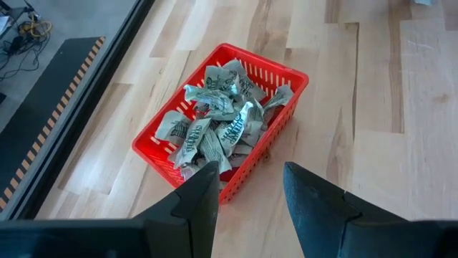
quick one: in the image, would the red basket at 270,74 go down or up to get to the crinkled packet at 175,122?
=> down
in this photo, which way does the red basket at 270,74 have to slide to end up at the crinkled packet: right or left?
=> left
Quick one: the crinkled packet narrower than 0.06 m?
=> yep
